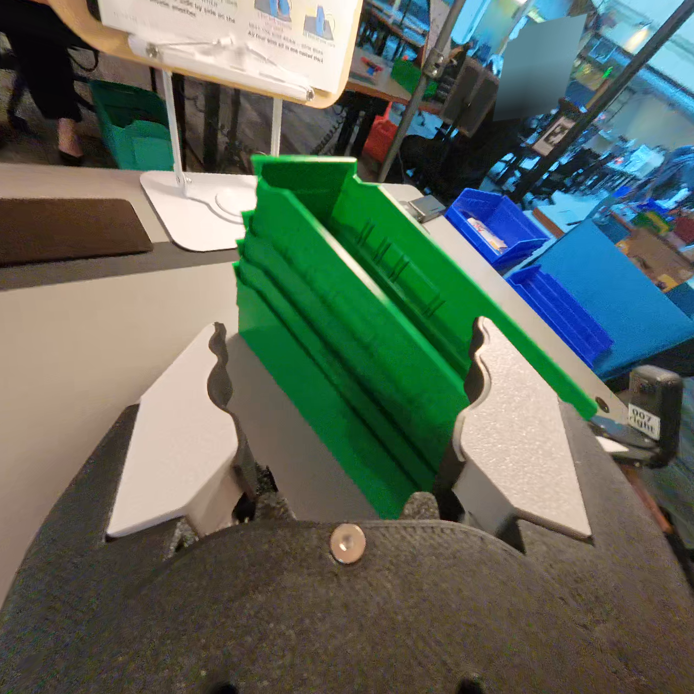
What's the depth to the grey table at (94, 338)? About 278 millimeters from the camera.
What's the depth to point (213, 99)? About 1548 millimeters from the camera.
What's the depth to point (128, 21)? About 280 millimeters from the camera.
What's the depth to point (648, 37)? About 3957 millimeters from the camera.
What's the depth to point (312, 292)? About 207 millimeters from the camera.
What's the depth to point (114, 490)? About 62 millimeters from the camera.
